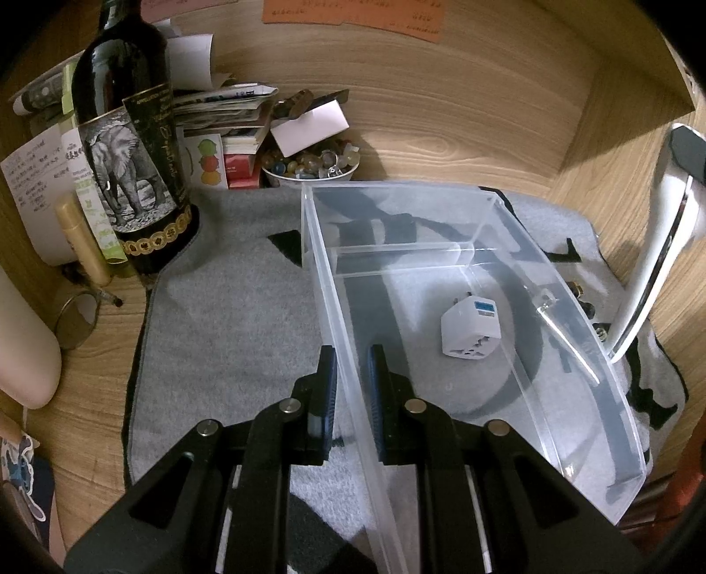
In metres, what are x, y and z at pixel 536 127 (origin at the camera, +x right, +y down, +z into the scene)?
(0.302, -0.261, 0.314)

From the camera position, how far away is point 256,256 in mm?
213

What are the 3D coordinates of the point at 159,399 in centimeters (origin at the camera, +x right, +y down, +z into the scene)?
(-12.6, 7.4, 13.1)

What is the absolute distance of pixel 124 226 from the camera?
131mm

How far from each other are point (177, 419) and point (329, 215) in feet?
0.554

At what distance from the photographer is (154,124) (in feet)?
0.352

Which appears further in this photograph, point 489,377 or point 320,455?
point 489,377

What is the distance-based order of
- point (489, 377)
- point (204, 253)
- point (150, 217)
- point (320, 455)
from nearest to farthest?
point (320, 455) < point (150, 217) < point (489, 377) < point (204, 253)

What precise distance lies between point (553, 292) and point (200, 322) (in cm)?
25.0

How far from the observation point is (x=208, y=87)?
0.520 feet

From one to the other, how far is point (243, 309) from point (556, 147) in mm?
547

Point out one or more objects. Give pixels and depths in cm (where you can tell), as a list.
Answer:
- dark wine bottle (133, 177): 11.4 cm
- clear plastic box (508, 318)
- white travel adapter (471, 329): 15.5 cm
- grey cloth (230, 318): 17.7 cm
- wooden desk (441, 111): 29.6 cm

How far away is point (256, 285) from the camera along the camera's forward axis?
0.648 ft

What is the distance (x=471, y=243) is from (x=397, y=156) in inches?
7.22

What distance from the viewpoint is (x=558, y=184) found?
0.387 metres

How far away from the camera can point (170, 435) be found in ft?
0.388

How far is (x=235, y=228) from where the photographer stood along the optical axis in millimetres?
223

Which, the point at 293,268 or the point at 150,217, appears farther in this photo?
the point at 293,268
